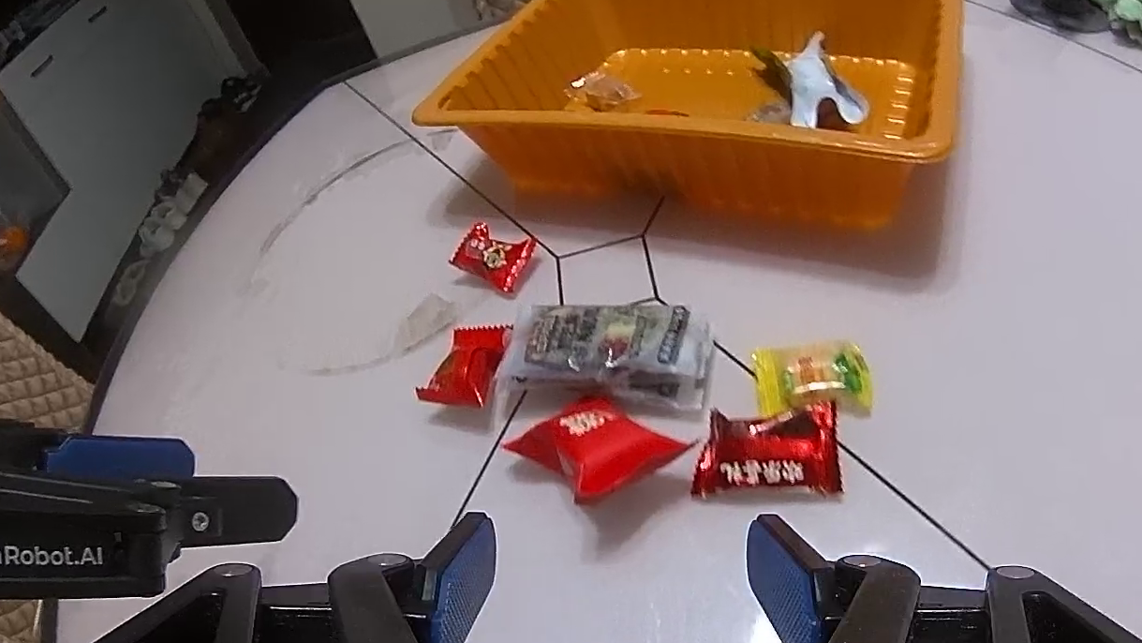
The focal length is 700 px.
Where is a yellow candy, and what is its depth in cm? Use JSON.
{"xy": [811, 376], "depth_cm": 26.3}
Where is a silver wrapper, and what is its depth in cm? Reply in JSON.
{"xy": [813, 86], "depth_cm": 35.6}
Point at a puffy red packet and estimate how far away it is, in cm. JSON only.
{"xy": [598, 449], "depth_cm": 24.2}
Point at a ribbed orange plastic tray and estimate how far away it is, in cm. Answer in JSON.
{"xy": [669, 162], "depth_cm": 33.2}
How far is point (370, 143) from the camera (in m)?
0.50
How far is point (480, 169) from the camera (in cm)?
43.1
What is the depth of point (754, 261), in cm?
32.5
